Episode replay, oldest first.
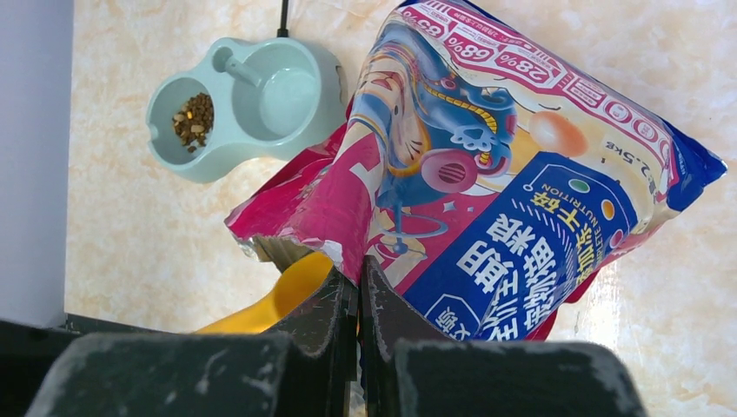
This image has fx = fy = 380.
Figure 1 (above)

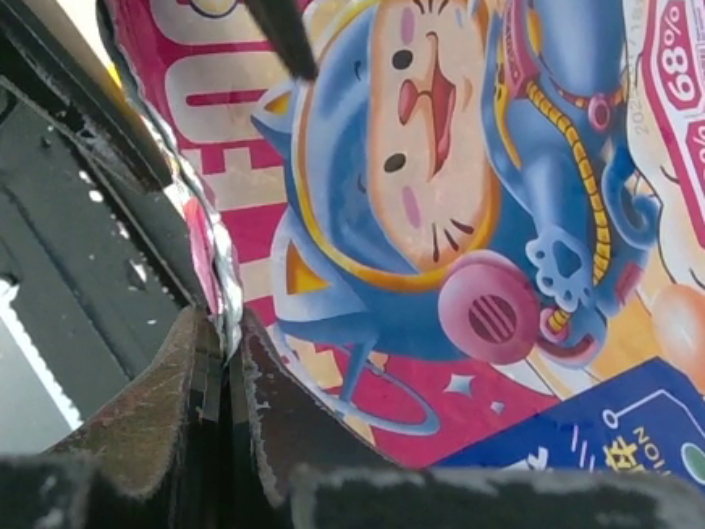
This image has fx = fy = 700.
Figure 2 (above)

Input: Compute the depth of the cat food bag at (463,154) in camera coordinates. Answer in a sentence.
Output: I'd say 19.3 centimeters.
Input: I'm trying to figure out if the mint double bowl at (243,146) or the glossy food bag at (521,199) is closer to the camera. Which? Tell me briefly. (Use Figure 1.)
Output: the glossy food bag
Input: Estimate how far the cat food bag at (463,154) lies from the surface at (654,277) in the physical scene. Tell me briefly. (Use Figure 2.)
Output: Roughly 8.2 centimeters.
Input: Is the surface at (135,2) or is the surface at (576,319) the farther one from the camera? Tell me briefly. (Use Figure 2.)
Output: The surface at (576,319), I'd say.
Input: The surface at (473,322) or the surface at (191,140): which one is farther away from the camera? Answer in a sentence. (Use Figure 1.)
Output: My answer is the surface at (191,140).
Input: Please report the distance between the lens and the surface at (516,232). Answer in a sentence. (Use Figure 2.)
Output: That's 20.2 centimeters.
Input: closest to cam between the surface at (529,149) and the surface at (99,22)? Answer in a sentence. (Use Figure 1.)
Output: It looks like the surface at (529,149) is nearer.
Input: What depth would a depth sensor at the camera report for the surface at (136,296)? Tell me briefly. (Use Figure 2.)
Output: Looks like 46.3 centimeters.
